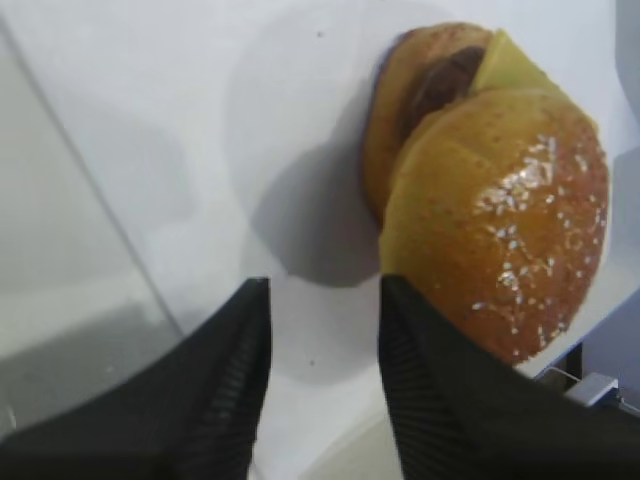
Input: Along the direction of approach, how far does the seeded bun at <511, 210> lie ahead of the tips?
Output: 15 mm.
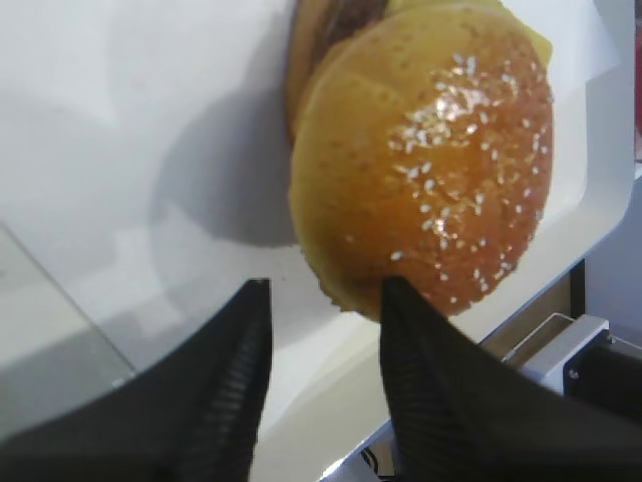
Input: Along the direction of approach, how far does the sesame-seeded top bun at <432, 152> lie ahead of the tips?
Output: 7 mm.
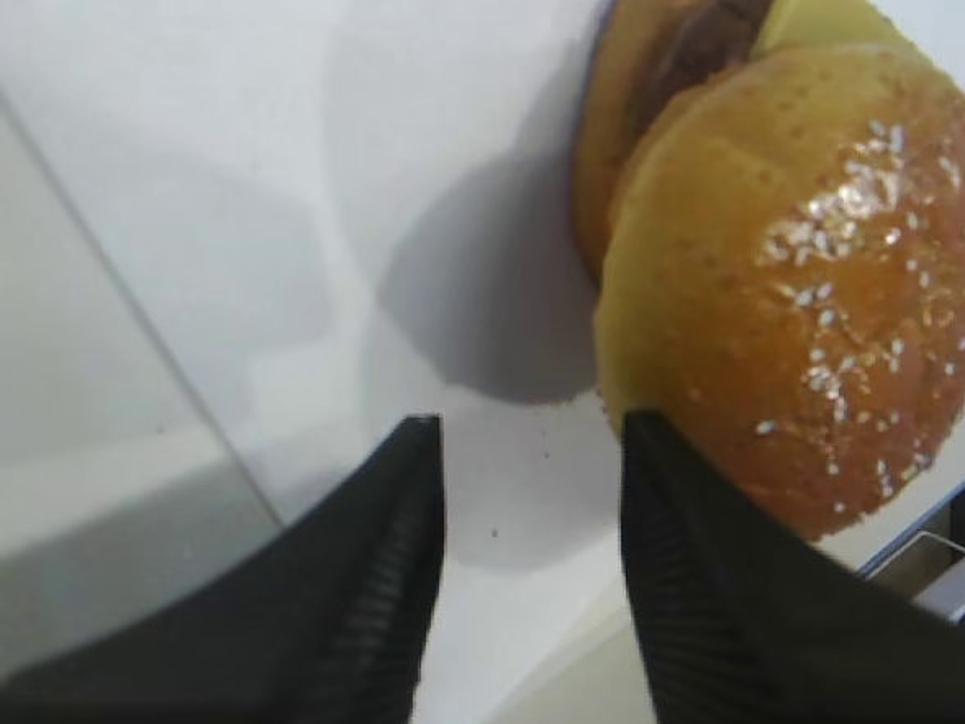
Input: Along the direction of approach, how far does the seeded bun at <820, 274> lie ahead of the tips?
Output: 8 mm.
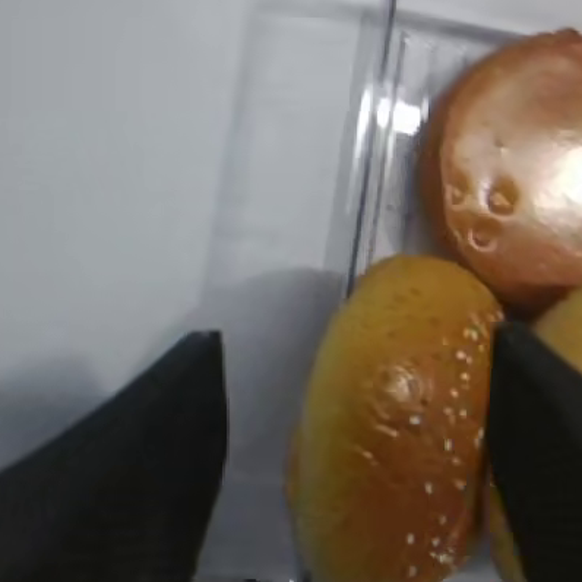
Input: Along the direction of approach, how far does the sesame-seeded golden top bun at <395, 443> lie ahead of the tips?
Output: 28 mm.
